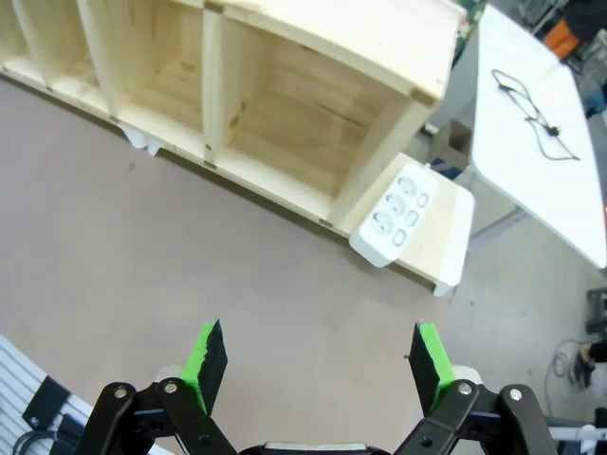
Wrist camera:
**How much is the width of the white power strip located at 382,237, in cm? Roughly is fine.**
~7 centimeters

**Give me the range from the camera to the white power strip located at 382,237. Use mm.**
~473 millimeters

